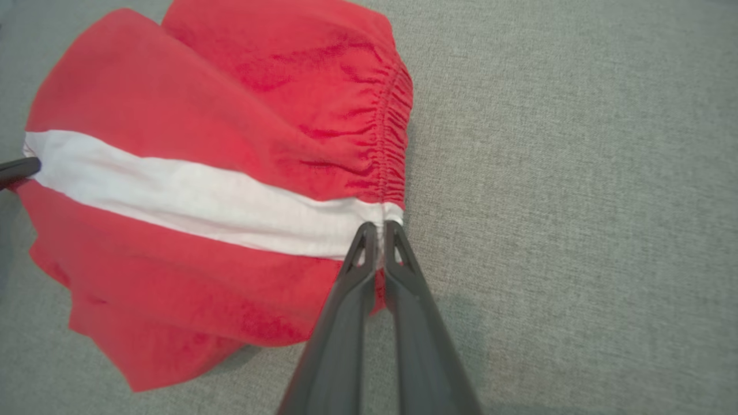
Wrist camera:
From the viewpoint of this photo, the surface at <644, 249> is 12.5 cm away.
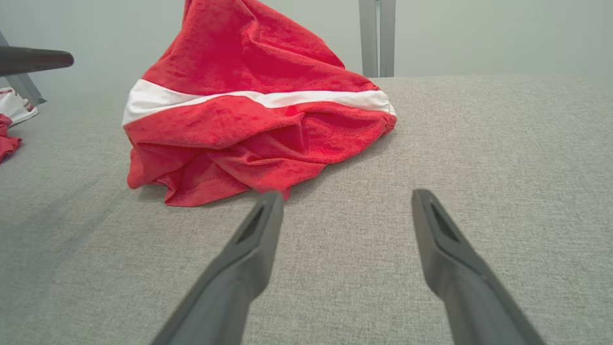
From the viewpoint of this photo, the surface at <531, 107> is 33.1 cm away.
